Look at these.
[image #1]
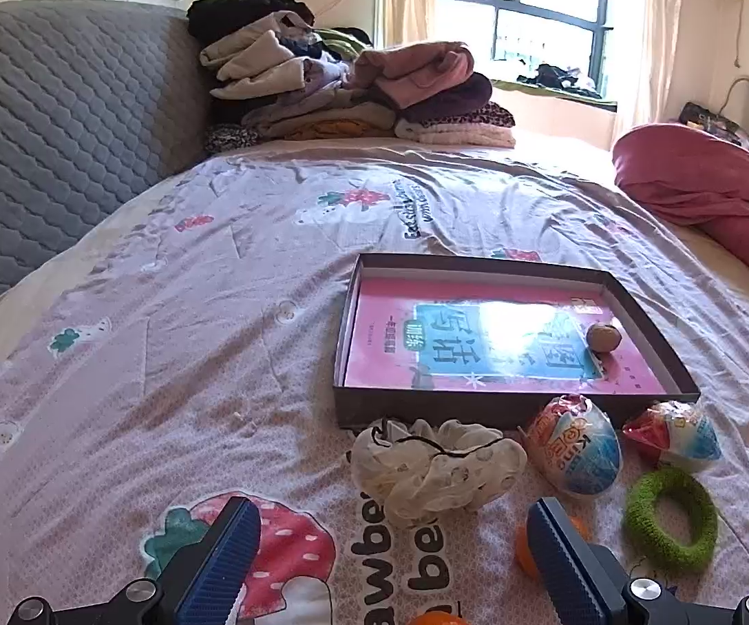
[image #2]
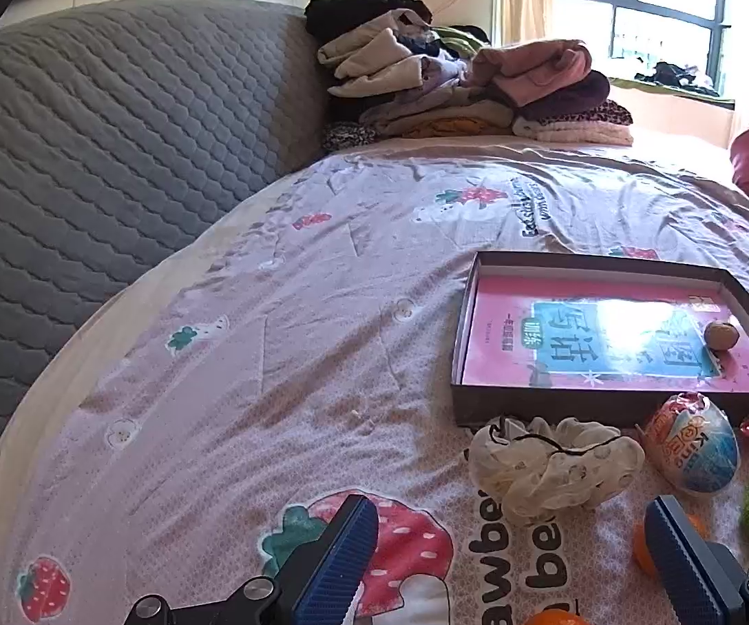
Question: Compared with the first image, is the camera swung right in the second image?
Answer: No

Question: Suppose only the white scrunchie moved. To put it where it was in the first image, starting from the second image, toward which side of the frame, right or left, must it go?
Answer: Left

